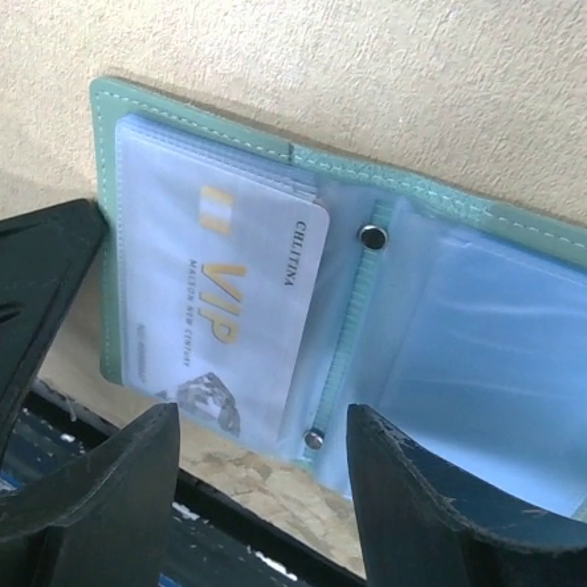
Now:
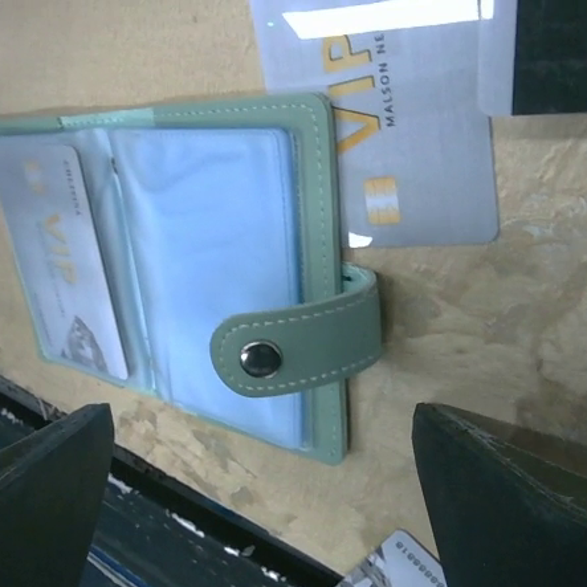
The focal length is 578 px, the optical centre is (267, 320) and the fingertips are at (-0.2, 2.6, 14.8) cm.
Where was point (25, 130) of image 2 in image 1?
[206, 133]
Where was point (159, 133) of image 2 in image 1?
[498, 247]
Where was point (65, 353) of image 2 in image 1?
[167, 395]
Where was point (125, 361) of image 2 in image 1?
[277, 435]
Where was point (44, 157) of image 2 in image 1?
[255, 198]
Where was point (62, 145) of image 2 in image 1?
[302, 198]
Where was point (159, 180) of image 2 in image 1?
[466, 300]
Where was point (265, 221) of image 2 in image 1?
out of view
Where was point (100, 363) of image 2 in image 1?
[228, 425]
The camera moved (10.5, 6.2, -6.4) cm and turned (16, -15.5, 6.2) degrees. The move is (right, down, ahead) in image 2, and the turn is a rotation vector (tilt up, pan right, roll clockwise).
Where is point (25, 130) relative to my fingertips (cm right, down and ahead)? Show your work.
In image 1: (206, 133)
Lens distortion: small
Without the rotation = (206, 133) rotated by (-16, 15.5, -6.2) degrees = (353, 300)
Shift in x = 353 - 25 = 328 px
Pixels from centre = 353 - 267 = 86 px
Depth = (focal length · move right - pixels from centre · move ahead) / shift = (578 · 10.5 - 86 · (-6.4)) / 328 = (6069 - (-550.4)) / 328 = 6619.4 / 328 = 20.2 cm
Right of the camera = (x - centre x) · depth / focal length = (25 - 267) · 20.2 / 578 = -8.5 cm
Down from the camera = (y - centre y) · depth / focal length = (130 - 320) · 20.2 / 578 = -6.6 cm
Offset = (right, down, depth) - fingertips = (-8.5, -6.6, 20.2) - (-0.2, 2.6, 14.8) = (-8.3, -9.2, 5.4) cm
Would closing now pinch that exact spot? no
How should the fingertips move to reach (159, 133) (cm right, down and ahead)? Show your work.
In image 1: (498, 247)
Lens distortion: small
Without the rotation = (498, 247) rotated by (-16, 15.5, -6.2) degrees = (704, 373)
Shift in x = 704 - 159 = 545 px
Pixels from centre = 704 - 267 = 437 px
Depth = (focal length · move right - pixels from centre · move ahead) / shift = (578 · 10.5 - 437 · (-6.4)) / 545 = (6069 - (-2796.8)) / 545 = 8865.8 / 545 = 16.3 cm
Right of the camera = (x - centre x) · depth / focal length = (159 - 267) · 16.3 / 578 = -3.0 cm
Down from the camera = (y - centre y) · depth / focal length = (133 - 320) · 16.3 / 578 = -5.3 cm
Offset = (right, down, depth) - fingertips = (-3.0, -5.3, 16.3) - (-0.2, 2.6, 14.8) = (-2.8, -7.9, 1.5) cm
Would closing now pinch that exact spot? no
